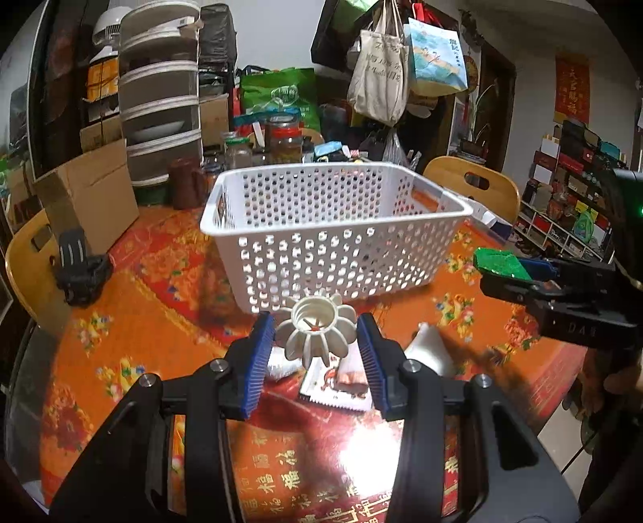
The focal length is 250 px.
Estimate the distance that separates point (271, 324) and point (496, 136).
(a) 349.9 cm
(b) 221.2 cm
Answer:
a
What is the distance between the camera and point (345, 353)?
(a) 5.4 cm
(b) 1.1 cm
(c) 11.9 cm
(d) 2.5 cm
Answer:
c
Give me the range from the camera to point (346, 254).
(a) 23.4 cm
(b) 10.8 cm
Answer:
a
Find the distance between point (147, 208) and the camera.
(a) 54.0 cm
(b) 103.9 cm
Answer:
a
